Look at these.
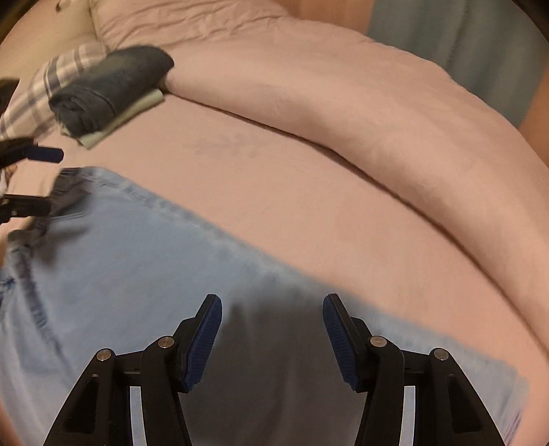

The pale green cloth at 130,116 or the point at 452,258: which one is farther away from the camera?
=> the pale green cloth at 130,116
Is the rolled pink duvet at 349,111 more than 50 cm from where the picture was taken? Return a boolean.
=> false
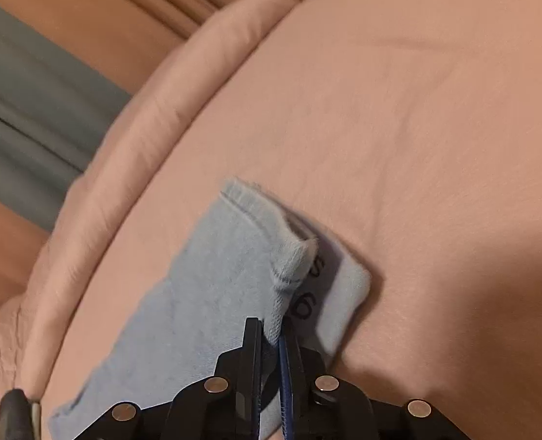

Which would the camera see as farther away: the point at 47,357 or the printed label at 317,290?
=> the point at 47,357
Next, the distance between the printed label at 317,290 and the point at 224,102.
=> 38.1 cm
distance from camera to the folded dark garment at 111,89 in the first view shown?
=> 24.9 cm
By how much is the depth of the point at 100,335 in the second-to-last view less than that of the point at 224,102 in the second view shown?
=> 31.0 cm
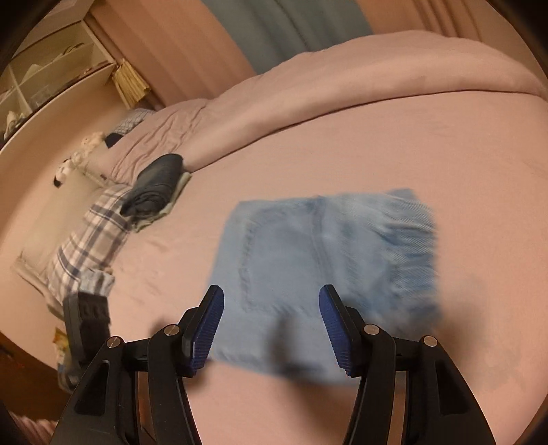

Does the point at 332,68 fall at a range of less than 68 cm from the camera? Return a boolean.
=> true
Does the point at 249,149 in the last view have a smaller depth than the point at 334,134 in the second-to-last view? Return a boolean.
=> false
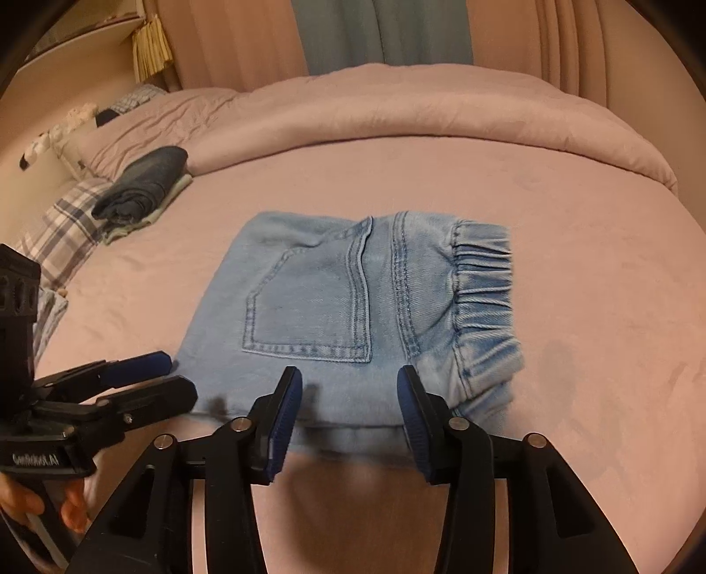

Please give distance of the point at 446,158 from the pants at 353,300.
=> 31.5 cm
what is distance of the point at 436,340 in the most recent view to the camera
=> 13.2 cm
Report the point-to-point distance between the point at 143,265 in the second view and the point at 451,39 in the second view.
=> 36.8 cm
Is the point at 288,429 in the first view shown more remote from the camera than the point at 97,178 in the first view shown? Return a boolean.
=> false
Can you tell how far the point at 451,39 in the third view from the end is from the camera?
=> 14.9 cm
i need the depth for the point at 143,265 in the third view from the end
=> 33.0 cm
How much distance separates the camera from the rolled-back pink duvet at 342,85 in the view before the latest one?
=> 36.3 cm
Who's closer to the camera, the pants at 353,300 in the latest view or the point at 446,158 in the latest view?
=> the pants at 353,300 in the latest view
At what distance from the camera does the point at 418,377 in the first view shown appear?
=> 5.7 cm
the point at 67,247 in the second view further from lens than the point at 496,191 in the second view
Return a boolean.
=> true
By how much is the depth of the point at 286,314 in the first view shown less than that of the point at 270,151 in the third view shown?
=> 29.0 cm
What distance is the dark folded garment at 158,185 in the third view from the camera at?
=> 54.0 cm
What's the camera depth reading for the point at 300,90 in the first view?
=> 22.9 cm
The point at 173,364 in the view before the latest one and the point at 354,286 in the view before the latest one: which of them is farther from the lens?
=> the point at 354,286 in the view before the latest one
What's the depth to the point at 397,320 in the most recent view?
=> 14.3 cm
